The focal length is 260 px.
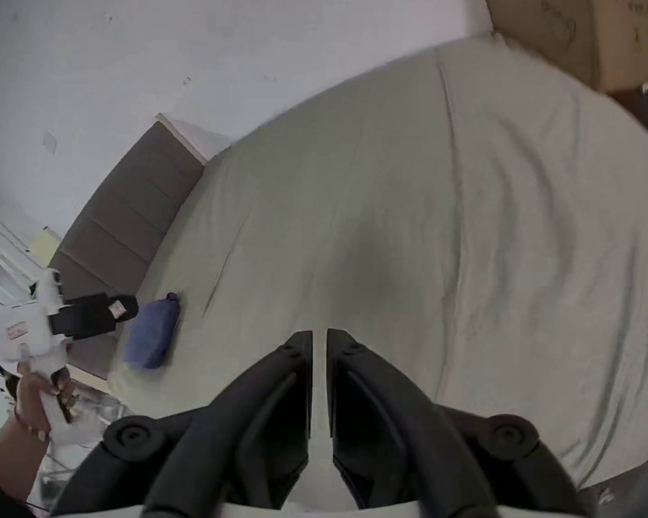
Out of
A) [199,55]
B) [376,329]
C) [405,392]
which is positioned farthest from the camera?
[199,55]

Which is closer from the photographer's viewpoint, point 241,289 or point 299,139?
point 241,289

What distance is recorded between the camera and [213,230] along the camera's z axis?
2.350 ft

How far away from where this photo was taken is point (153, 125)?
0.948 m

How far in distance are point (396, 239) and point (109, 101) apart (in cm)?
159.3

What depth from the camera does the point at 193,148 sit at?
1160 millimetres

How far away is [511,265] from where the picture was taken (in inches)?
10.62

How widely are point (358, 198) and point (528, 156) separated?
32.0cm

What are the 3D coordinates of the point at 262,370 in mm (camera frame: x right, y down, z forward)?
(-20, 38, 81)

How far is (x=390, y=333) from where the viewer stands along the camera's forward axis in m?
0.318

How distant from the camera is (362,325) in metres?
0.342

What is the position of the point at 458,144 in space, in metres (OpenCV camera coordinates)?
(0.253, -0.204, 0.399)

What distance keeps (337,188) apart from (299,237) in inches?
5.05

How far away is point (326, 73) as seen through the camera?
839 millimetres

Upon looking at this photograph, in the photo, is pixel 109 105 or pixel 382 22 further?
pixel 109 105

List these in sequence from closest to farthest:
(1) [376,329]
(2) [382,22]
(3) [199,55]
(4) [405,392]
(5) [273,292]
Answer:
1. (4) [405,392]
2. (1) [376,329]
3. (5) [273,292]
4. (2) [382,22]
5. (3) [199,55]

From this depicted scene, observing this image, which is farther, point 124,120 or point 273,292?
point 124,120

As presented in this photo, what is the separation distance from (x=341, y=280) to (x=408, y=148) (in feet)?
0.977

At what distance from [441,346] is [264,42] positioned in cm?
109.8

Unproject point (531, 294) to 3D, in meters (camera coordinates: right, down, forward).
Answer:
(0.247, 0.050, 0.240)

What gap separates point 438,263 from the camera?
1.072 ft

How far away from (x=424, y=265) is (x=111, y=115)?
5.531ft

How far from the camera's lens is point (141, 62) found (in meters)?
0.731
